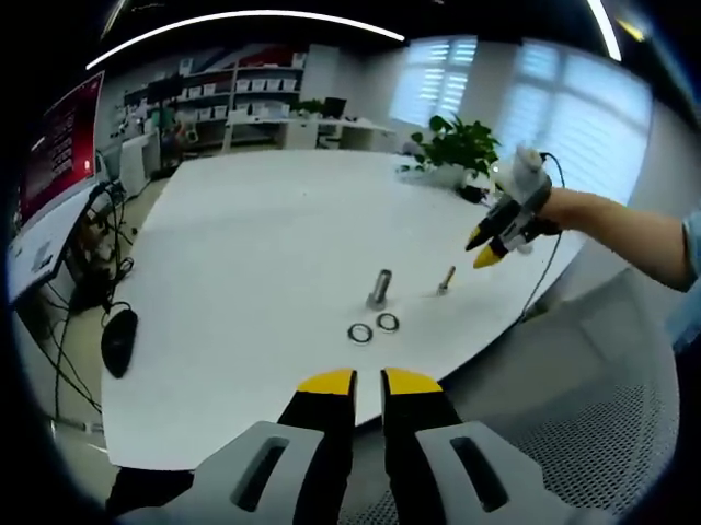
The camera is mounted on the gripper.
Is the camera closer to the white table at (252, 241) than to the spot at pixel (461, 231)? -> Yes
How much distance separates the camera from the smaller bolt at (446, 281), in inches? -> About 15.8 inches
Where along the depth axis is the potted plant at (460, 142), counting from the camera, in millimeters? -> About 822 millimeters
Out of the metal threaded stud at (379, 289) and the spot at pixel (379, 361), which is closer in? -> The spot at pixel (379, 361)
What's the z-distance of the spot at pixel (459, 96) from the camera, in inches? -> About 99.8 inches
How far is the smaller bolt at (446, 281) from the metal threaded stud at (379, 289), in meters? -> About 0.139 meters
